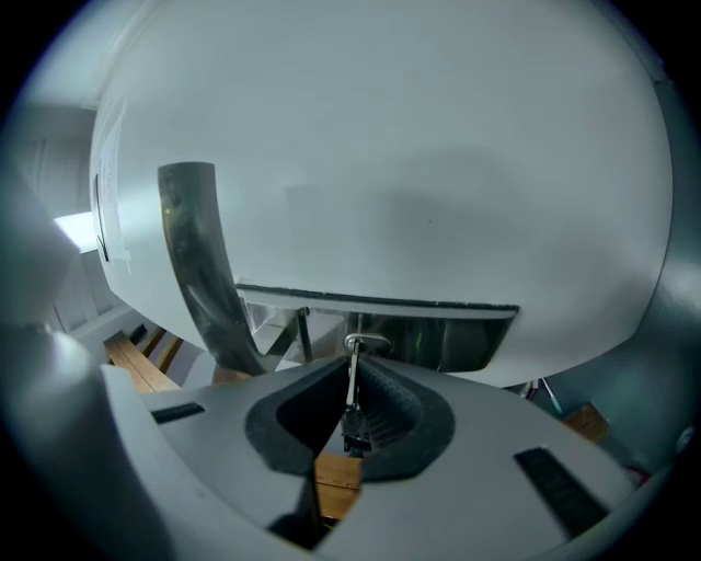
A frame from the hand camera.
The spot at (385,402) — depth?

The spot at (385,402) sits about 3.0 in away.

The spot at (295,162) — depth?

The spot at (295,162) sits about 3.5 in away.

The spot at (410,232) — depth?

The spot at (410,232) sits about 3.8 in away.

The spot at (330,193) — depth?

The spot at (330,193) sits about 3.7 in away.

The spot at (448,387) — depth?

The spot at (448,387) sits about 2.5 in away.

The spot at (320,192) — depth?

The spot at (320,192) sits about 3.7 in away.

